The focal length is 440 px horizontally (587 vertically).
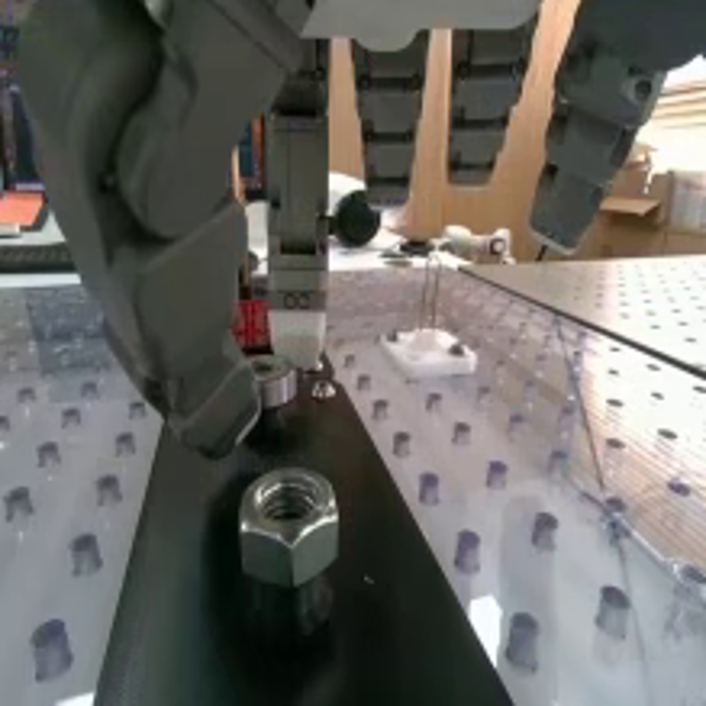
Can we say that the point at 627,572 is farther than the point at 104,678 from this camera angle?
Yes

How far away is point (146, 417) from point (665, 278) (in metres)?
0.465

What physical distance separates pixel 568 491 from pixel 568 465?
1.3 cm

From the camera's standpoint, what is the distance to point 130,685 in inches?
2.95

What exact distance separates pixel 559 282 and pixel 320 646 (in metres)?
0.392

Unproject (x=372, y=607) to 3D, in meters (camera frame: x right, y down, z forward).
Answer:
(0.004, 0.038, 0.088)

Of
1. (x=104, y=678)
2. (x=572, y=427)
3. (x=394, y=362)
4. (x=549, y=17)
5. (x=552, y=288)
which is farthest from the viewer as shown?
(x=549, y=17)

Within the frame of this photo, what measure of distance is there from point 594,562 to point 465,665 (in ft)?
0.171

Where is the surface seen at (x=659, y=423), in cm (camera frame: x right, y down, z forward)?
(12.1, 2.1, 17.1)

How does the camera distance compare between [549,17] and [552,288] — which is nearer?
[552,288]

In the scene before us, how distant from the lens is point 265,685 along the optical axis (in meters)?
0.075

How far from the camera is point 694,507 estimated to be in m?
0.128

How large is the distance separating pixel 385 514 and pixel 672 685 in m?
0.063

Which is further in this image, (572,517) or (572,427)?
(572,427)

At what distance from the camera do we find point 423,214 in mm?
2646

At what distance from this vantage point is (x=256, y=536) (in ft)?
0.260

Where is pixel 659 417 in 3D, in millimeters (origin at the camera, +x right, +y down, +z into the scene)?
(123, 20, 175)

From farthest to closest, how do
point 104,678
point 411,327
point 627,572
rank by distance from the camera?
point 411,327, point 627,572, point 104,678

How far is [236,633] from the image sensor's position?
0.272 feet

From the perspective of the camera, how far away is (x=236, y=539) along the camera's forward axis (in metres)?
0.104

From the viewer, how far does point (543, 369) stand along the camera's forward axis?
8.56 inches

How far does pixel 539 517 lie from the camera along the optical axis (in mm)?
125

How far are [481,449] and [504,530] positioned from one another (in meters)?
0.037
